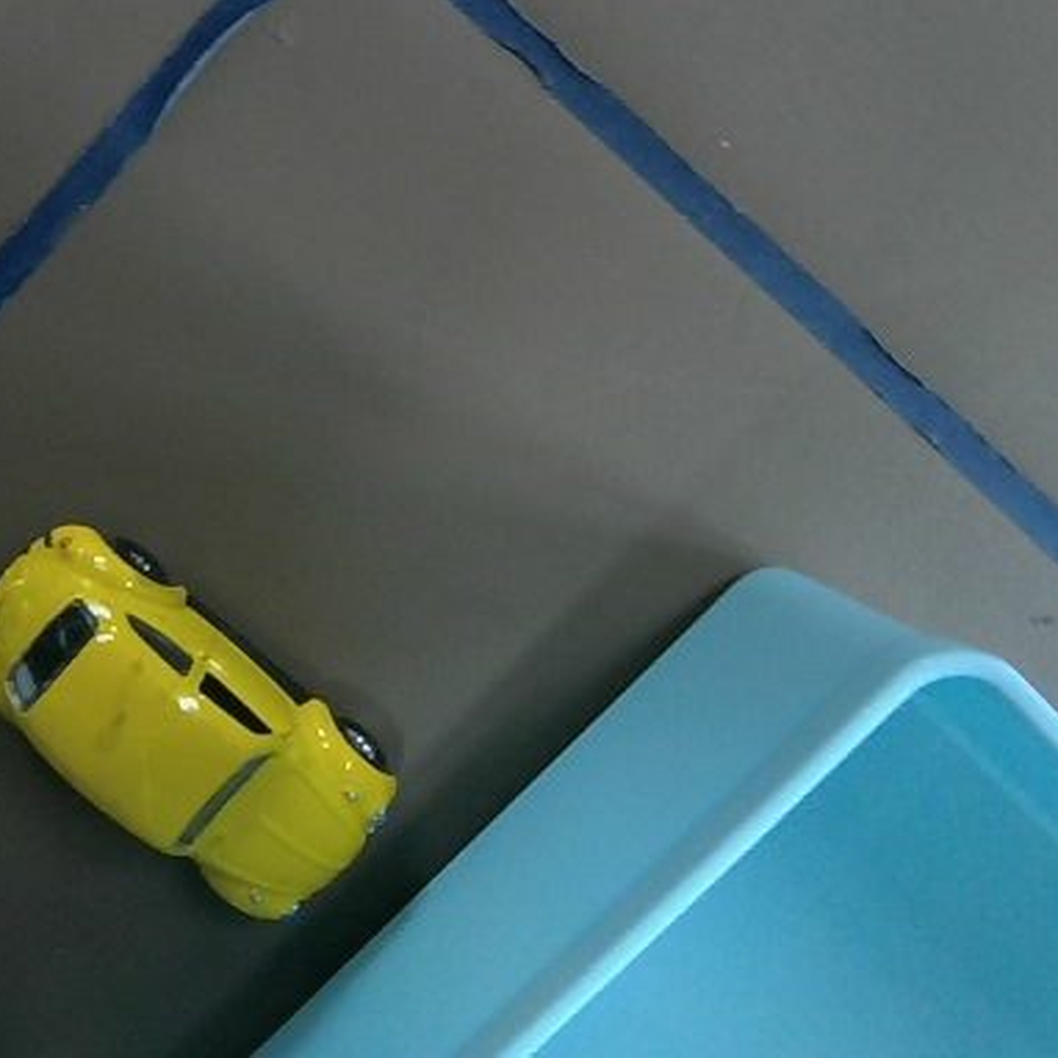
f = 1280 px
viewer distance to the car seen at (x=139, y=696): 274 millimetres
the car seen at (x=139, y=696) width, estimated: 48 millimetres
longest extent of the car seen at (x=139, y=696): 104 millimetres
